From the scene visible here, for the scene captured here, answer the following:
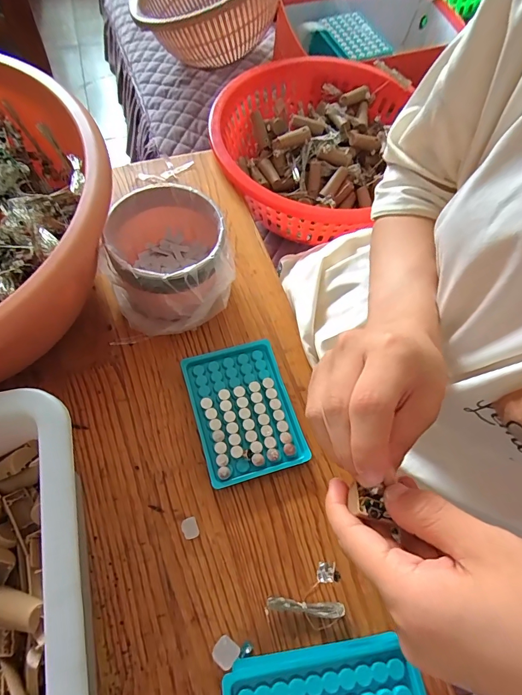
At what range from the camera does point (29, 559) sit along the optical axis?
23.2cm

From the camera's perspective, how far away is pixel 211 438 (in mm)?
354

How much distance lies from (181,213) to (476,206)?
29.0 cm

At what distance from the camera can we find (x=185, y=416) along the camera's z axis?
1.215 ft

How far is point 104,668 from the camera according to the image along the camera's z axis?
0.273 m

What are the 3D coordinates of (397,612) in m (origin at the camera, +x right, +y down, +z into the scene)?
(0.052, 0.103, 0.142)

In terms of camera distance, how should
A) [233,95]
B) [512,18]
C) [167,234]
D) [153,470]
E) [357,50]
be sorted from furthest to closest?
[357,50] > [233,95] > [167,234] > [153,470] > [512,18]

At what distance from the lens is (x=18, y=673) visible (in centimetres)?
21.0

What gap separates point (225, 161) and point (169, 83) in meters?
0.397

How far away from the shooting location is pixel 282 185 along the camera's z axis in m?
0.601

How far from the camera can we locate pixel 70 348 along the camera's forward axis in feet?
1.282

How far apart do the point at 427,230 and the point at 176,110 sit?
0.617 meters

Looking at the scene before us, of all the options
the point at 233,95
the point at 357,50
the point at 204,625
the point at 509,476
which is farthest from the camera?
the point at 357,50

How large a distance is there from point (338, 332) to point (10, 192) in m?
0.328

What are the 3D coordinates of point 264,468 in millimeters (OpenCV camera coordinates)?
(3, 112, 341)

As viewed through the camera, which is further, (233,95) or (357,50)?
(357,50)

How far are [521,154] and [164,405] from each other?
1.063 feet

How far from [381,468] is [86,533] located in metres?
0.273

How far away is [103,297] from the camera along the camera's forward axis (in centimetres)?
41.7

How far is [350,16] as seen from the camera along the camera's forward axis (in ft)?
2.417

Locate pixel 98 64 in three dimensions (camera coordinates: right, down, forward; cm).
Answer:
(-61.2, -104.7, 146.8)

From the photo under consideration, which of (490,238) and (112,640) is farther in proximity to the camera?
(112,640)
